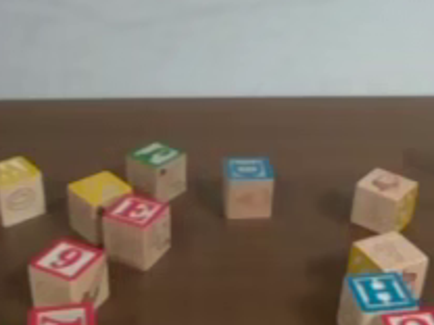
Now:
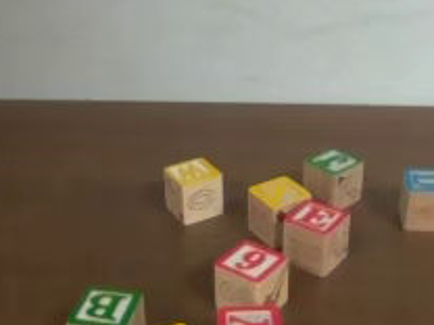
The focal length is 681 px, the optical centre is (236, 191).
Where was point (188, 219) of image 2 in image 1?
[8, 221]
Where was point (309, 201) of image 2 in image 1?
[130, 195]
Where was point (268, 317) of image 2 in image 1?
[81, 315]
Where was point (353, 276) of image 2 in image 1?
[176, 266]
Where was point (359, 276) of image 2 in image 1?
[182, 266]
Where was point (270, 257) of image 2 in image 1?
[86, 254]
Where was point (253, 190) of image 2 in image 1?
[72, 187]
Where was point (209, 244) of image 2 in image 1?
[30, 245]
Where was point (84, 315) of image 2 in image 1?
out of view
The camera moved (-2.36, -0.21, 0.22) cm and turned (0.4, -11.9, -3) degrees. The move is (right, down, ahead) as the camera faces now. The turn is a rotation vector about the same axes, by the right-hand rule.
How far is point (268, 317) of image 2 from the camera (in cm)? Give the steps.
Match in image 1: (81, 315)
Lens distortion: small
Without the rotation = (81, 315) rotated by (-0.4, 11.9, 3) degrees = (219, 312)
Disparity in x = 219 - 268 = -49 px
Pixels from centre = 219 - 236 = -17 px
Depth = (focal length * move right - pixels from centre * move ahead) / disparity = (681 * (-2.36) - (-17) * 0.22) / (-49) = (-1607.16 - (-3.74)) / (-49) = -1603.42 / (-49) = 32.7 cm
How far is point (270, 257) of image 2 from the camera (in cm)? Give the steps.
Match in image 1: (86, 254)
Lens distortion: small
Without the rotation = (86, 254) rotated by (-0.4, 11.9, 3) degrees = (227, 253)
Disparity in x = 227 - 270 = -43 px
Pixels from centre = 227 - 236 = -9 px
Depth = (focal length * move right - pixels from centre * move ahead) / disparity = (681 * (-2.36) - (-9) * 0.22) / (-43) = (-1607.16 - (-1.98)) / (-43) = -1605.18 / (-43) = 37.3 cm
